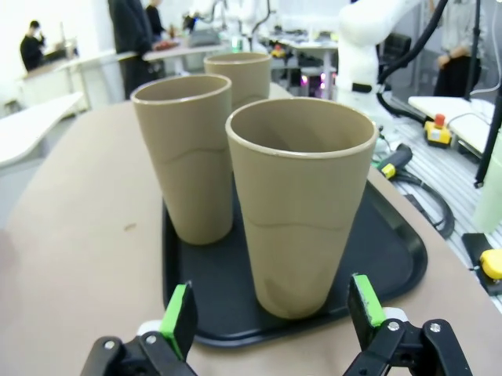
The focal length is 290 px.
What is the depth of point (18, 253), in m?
0.29
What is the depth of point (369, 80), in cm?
66.6
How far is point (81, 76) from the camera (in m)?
3.03
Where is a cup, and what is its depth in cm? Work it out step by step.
Pixel: (295, 244)
Edges: (243, 216), (362, 195)
Size in pixels = √((362 − 243)² + (216 − 195)²) = 121 px
Real size ≈ 7.0 cm
Distance = focal length × real size / size in pixels = 290 × 7.0 / 121 = 16.8 cm
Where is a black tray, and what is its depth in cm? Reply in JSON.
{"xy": [384, 250], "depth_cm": 27.7}
